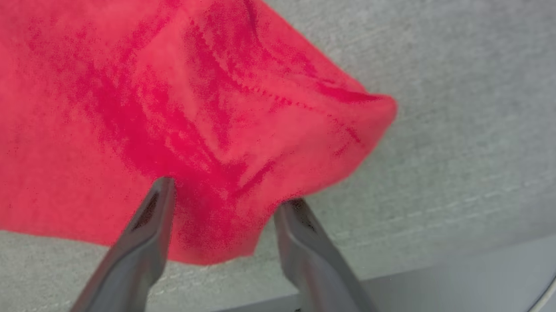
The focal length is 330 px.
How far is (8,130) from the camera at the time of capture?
111mm

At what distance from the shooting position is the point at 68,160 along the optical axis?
0.366ft

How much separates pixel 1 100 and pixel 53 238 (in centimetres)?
5.9

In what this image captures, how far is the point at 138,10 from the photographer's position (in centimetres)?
10.6

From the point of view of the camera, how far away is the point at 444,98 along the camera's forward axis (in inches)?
4.47

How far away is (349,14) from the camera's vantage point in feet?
0.365

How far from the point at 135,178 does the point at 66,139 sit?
0.032 meters

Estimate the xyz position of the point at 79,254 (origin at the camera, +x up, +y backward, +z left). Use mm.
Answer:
(-41, -121, 82)

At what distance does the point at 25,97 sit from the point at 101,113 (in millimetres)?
32

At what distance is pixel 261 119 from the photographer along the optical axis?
106 millimetres

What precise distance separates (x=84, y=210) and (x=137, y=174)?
0.027m

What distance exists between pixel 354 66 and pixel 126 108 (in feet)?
0.260

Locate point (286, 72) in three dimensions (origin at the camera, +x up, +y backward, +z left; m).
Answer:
(0.027, -0.108, -0.002)

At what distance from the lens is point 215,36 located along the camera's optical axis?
104mm

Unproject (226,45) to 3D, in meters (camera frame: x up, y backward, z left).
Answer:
(0.036, -0.106, 0.017)

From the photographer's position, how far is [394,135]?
0.378 feet

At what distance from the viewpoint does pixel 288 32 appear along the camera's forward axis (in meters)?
0.110
